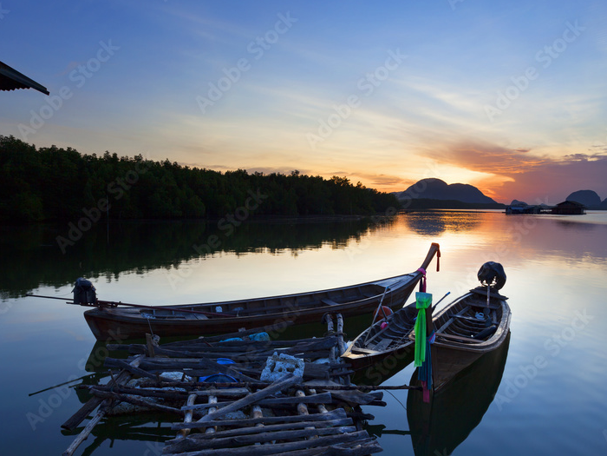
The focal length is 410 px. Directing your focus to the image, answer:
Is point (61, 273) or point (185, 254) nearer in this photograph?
point (61, 273)

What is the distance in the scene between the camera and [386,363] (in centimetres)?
1006

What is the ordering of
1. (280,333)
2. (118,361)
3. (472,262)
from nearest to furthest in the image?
(118,361) → (280,333) → (472,262)

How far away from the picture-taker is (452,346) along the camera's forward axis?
8626 millimetres

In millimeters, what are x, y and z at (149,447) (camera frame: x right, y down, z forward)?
(-2682, 3830, 6968)

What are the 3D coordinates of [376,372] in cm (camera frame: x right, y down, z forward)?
(183, 362, 1017)

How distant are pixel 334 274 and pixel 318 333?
40.1 ft

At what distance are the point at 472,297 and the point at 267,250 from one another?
2338 cm

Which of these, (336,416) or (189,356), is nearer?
(336,416)

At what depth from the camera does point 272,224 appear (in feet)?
250

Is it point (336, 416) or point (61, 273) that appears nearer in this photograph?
point (336, 416)

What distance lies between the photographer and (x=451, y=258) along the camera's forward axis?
33262 millimetres

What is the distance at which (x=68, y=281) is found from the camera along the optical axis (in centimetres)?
2028

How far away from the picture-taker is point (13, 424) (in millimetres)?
7580

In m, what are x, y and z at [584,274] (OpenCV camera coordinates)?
(16.36, 2.79, 24.08)

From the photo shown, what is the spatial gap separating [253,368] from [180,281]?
46.0 feet

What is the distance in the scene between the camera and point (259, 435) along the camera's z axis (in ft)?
19.8

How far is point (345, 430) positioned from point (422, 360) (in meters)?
2.42

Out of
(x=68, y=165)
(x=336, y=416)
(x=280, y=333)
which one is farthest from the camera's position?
(x=68, y=165)

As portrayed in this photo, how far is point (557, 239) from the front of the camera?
153 ft

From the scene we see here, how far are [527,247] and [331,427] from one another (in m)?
38.5

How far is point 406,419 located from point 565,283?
17.9 meters

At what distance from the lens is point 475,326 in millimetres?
12850
